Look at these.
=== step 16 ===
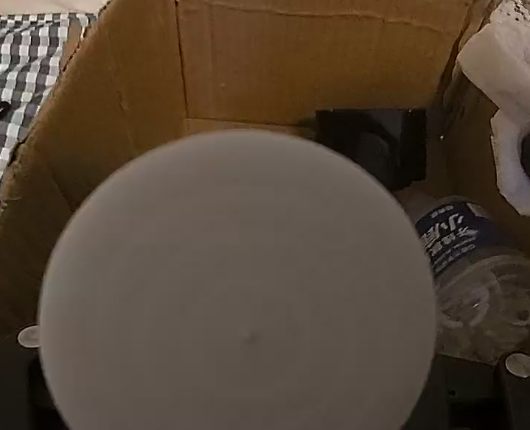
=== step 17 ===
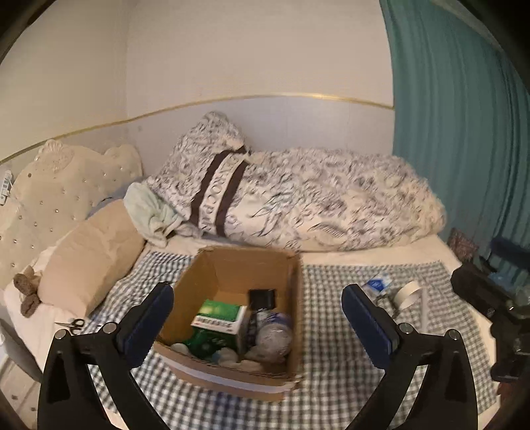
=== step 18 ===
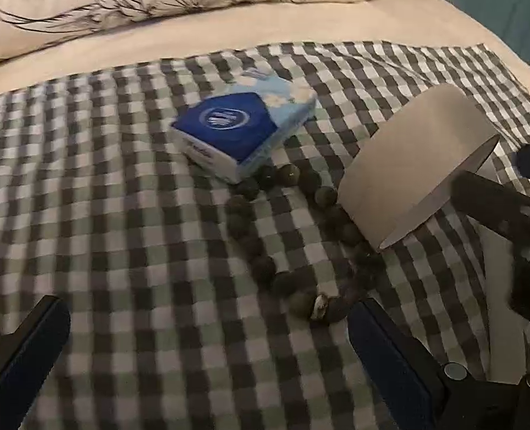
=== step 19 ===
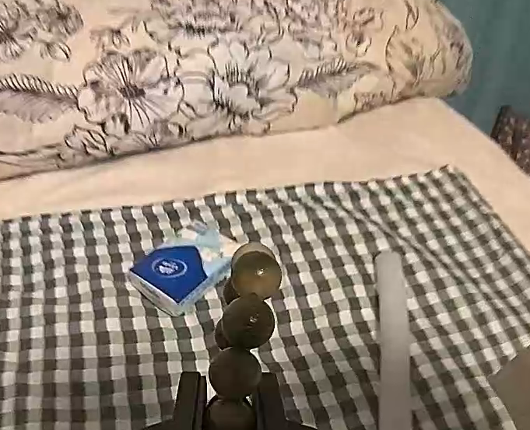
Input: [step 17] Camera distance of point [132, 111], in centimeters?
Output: 130.5cm
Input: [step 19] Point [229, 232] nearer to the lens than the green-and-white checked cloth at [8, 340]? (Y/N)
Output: N
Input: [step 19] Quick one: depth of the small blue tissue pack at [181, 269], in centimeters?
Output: 33.7cm
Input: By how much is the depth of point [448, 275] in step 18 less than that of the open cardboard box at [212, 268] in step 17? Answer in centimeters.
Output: 33.0cm
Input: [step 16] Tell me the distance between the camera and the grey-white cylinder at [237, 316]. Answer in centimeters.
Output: 6.0cm
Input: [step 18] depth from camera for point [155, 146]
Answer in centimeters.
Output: 18.5cm
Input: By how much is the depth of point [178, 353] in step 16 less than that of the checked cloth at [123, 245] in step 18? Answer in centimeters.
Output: 9.1cm
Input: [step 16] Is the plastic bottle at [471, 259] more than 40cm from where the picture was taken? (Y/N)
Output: N
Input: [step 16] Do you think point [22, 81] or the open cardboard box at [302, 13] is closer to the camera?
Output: the open cardboard box at [302, 13]
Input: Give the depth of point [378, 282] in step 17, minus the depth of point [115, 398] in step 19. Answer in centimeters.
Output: 20.9cm
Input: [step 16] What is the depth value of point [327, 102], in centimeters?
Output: 30.9cm
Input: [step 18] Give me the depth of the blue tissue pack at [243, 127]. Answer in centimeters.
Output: 17.0cm
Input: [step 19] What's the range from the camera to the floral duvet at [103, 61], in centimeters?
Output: 43.8cm
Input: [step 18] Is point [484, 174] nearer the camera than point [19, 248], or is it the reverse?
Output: point [19, 248]
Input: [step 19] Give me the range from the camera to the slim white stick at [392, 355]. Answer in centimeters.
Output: 31.3cm
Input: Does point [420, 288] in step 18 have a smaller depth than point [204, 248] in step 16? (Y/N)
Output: N
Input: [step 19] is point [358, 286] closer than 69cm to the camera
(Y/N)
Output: Y
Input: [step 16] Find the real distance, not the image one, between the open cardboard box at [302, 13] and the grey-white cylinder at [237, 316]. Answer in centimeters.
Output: 23.3cm
